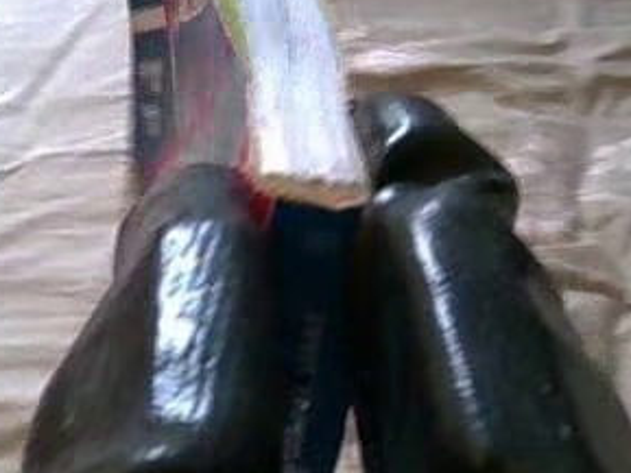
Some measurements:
> What is the depth value of point (479, 205)?
7.5 centimetres.
> So which is further, point (590, 301) or point (70, 142)?
Point (70, 142).
> Estimate depth: point (466, 160).
8.3 centimetres.
